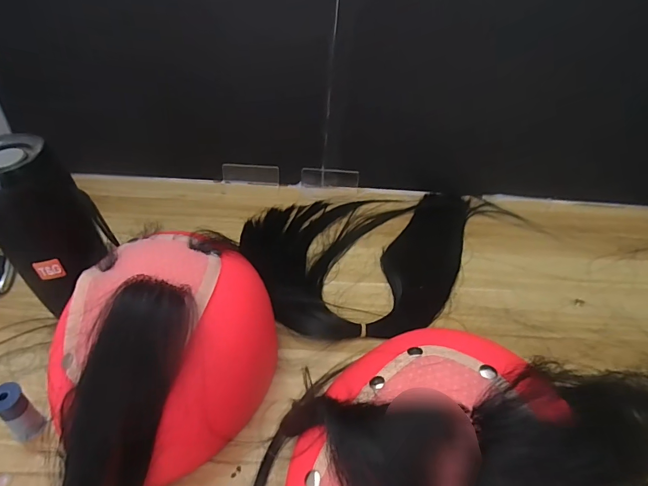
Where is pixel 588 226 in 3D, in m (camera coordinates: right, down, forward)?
(0.346, -0.022, 0.556)

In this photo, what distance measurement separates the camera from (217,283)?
283 mm

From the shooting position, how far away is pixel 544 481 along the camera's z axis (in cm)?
19.0

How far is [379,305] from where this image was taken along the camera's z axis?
0.419m

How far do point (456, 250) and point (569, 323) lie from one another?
0.138 meters

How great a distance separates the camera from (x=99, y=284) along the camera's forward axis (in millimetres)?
261

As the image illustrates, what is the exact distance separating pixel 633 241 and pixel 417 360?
1.479 feet

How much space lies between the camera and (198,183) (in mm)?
571

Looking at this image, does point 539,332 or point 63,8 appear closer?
point 539,332

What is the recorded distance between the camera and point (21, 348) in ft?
1.161

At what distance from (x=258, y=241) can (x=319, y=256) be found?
0.255 ft

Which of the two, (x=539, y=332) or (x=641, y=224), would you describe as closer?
(x=539, y=332)

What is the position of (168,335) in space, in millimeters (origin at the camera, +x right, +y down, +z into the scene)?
(-99, 58, 244)

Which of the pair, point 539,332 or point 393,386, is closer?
point 393,386

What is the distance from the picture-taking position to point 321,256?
0.475 meters

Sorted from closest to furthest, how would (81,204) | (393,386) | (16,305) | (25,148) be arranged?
(393,386) → (25,148) → (81,204) → (16,305)

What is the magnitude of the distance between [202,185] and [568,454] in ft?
1.668

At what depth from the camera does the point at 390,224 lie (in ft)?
1.730

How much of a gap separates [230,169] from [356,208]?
187 mm

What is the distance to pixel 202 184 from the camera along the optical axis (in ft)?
1.874

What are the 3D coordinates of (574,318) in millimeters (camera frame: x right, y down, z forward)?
(255, 77, 431)

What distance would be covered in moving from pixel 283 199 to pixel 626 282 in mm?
417

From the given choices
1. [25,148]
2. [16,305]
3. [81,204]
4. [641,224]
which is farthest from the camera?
[641,224]
